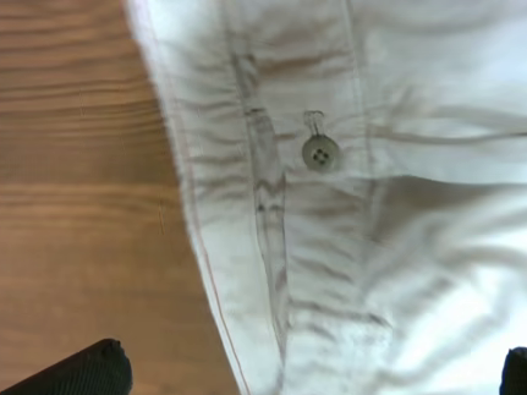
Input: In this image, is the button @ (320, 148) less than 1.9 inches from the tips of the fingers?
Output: no
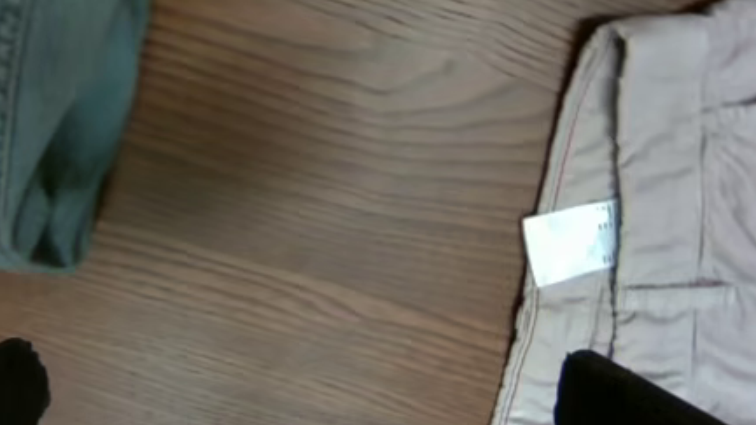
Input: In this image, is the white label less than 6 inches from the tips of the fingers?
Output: no
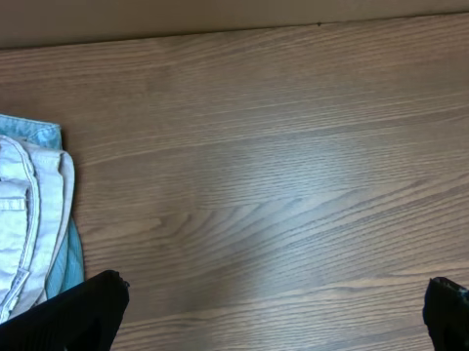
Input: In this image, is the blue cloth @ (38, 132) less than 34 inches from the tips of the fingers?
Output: yes
